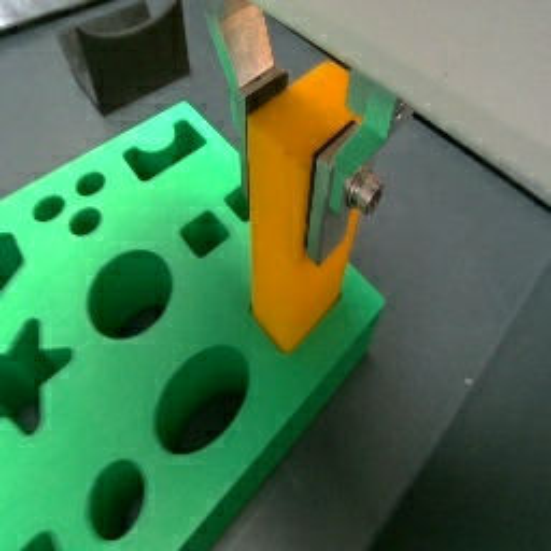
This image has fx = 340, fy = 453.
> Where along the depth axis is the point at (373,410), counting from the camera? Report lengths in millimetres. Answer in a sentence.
The camera sees the point at (373,410) at a depth of 231 mm.
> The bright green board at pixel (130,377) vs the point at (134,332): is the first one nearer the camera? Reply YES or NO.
YES
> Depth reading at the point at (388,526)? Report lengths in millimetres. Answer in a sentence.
The camera sees the point at (388,526) at a depth of 196 mm.
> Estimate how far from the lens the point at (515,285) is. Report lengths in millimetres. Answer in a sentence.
Measured from the camera, the point at (515,285) is 283 mm away.
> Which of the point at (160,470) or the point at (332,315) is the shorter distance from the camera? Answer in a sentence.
Of the point at (160,470) and the point at (332,315), the lower depth value goes to the point at (160,470).
